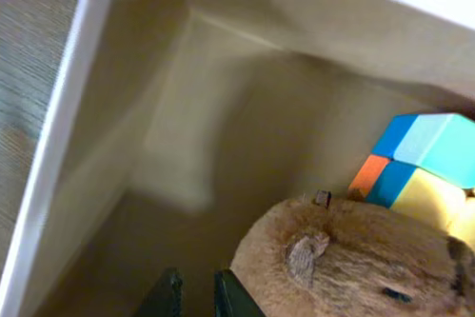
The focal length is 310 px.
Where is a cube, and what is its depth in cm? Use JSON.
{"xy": [438, 142], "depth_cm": 12.7}
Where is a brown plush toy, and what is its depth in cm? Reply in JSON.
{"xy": [353, 275], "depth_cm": 10.6}
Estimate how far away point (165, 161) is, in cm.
19.7
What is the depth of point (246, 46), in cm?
17.9
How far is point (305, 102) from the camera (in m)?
0.180
